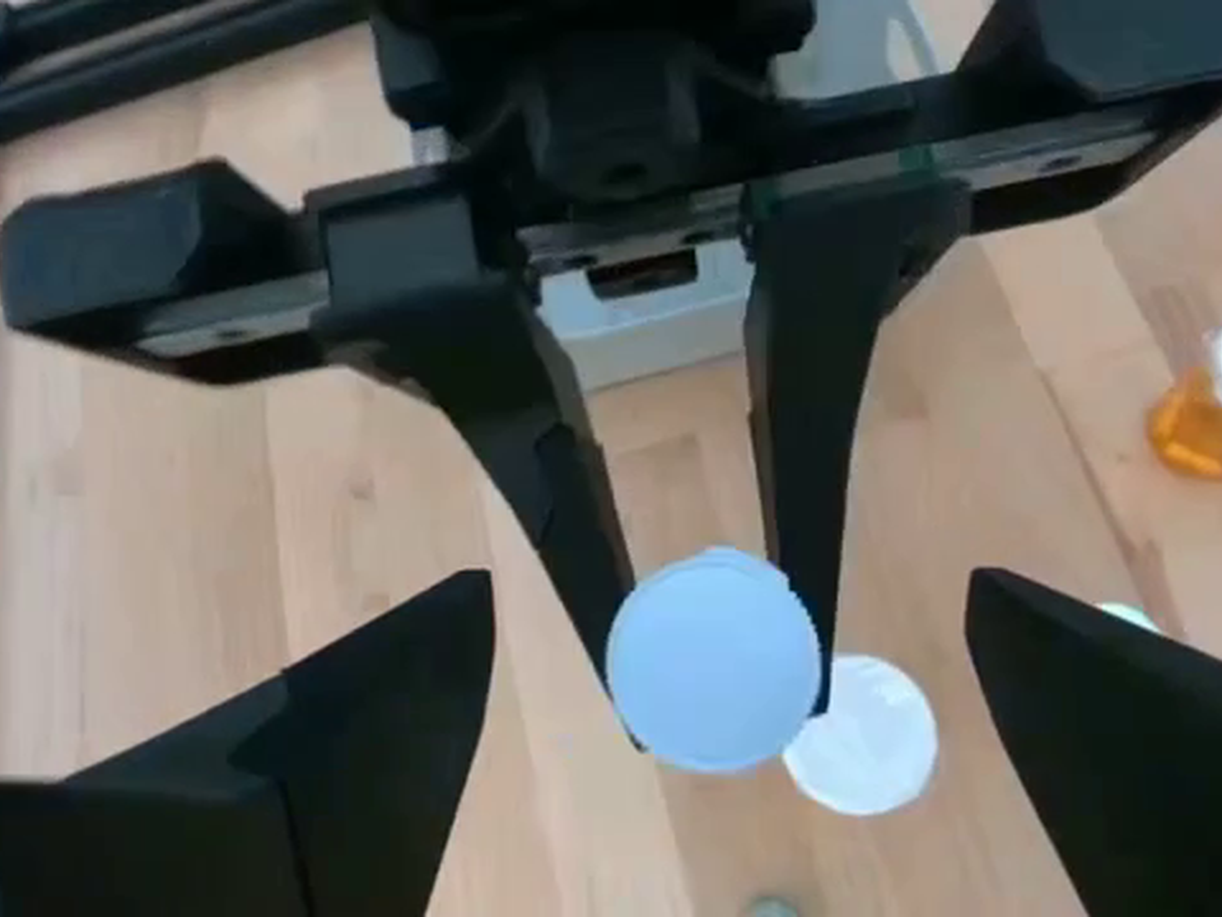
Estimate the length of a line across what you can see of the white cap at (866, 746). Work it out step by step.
Actual size ≈ 4.4 cm
Opposite edges: (833, 808), (906, 674)
Apparent size = √((906 - 833)² + (808 - 674)²) = 153 px
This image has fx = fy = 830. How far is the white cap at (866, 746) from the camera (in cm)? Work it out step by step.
Distance from the camera = focal length × actual size / apparent size = 830 × 4.4 / 153 = 23.9 cm
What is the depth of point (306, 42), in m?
0.45
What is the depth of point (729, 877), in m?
0.29
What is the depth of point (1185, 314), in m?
0.33
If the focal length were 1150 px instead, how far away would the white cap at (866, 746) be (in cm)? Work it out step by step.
Distance from the camera = focal length × actual size / apparent size = 1150 × 4.4 / 153 = 33.1 cm
